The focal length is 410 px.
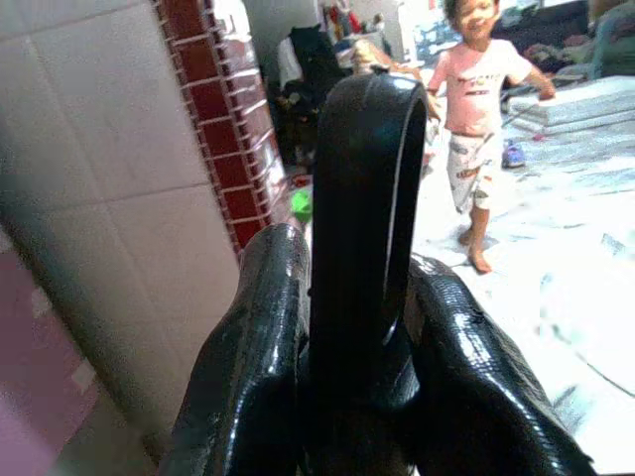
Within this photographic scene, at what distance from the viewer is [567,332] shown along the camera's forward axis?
1149mm

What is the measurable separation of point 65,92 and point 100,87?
0.05 m

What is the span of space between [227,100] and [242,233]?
0.19m

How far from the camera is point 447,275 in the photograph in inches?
2.94

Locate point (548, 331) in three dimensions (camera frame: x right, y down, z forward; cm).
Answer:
(65.5, 27.4, 116.9)

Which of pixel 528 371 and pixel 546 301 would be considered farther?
pixel 546 301

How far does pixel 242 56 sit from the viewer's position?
1.884 ft

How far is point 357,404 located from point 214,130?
52.1 centimetres

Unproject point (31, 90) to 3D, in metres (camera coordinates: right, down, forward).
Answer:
(-0.389, -0.196, 0.548)

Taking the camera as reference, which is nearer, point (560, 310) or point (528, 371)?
point (528, 371)

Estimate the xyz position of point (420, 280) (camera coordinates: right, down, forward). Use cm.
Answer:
(1.7, 0.7, 6.9)

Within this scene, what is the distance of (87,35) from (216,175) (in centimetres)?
22.8

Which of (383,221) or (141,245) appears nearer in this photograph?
(383,221)

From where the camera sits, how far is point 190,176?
569mm

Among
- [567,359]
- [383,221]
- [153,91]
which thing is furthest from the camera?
[567,359]

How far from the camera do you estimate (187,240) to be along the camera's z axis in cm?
62.5

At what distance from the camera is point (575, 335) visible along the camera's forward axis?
113.4cm

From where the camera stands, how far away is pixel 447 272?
0.263ft

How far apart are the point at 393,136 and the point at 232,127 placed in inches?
19.91

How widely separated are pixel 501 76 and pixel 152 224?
1238 millimetres

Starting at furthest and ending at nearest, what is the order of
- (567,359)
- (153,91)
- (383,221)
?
(567,359) → (153,91) → (383,221)

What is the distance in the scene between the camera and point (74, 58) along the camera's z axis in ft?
1.71

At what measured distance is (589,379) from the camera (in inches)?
39.73
